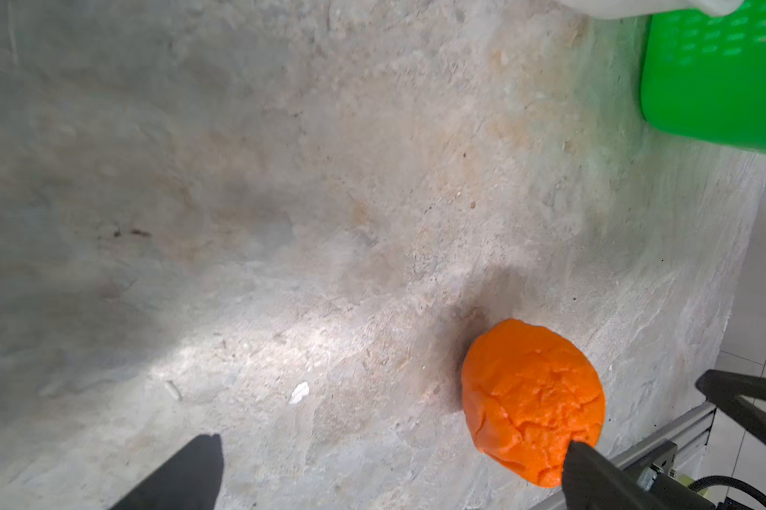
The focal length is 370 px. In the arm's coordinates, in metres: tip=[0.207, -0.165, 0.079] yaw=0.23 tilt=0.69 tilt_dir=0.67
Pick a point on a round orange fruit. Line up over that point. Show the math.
Round orange fruit: at (532, 393)
Going straight down, the gripper lands at: (301, 347)
Error right in the picture ≈ 0.090 m
Error up in the picture ≈ -0.031 m
Picture right, in the arm's axes = (cos(yaw), sin(yaw)) = (cos(0.23), sin(0.23)) = (0.974, 0.228)
Picture up, in the arm's axes = (-sin(yaw), cos(yaw)) = (-0.228, 0.974)
Move = error right × picture right + error up × picture up = 0.090 × (0.974, 0.228) + (-0.031) × (-0.228, 0.974) = (0.095, -0.010) m
Goal = tip + move = (0.207, -0.165) + (0.095, -0.010) = (0.302, -0.175) m
Length of the move = √(0.095² + (-0.010)²) = 0.096 m
Lined up to begin with (within 0.02 m)? 0.096 ≥ 0.02, so no
